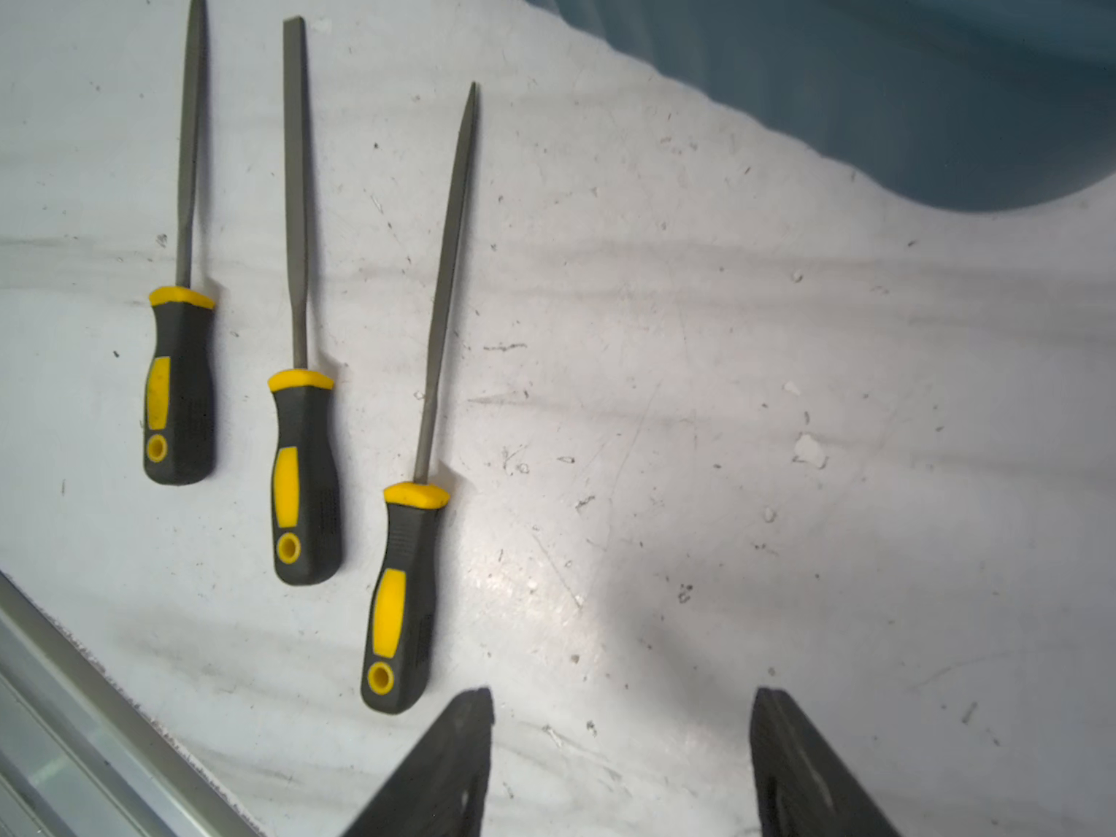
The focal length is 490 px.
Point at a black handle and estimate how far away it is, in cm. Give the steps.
Pixel: (181, 375)
Edge pixels: (179, 287), (179, 484)
Size in pixels = 484 - 287 = 197 px
Real size ~ 6.0 cm
Depth = focal length * real size / size in pixels = 490 * 6.0 / 197 = 14.9 cm
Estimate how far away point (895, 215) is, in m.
0.124
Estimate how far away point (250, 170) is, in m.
0.170
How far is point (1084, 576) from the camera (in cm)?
11.2
